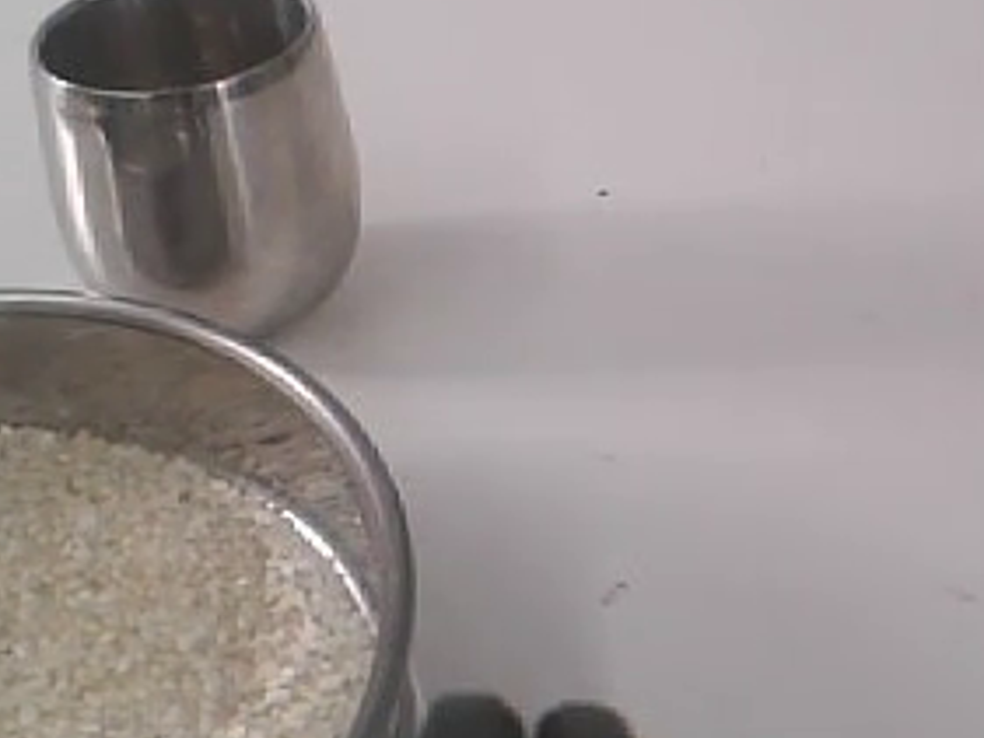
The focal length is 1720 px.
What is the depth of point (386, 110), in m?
0.54
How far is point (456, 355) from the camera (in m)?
0.43
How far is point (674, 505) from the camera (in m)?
0.38
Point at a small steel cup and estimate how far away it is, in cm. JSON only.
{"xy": [232, 134], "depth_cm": 39.5}
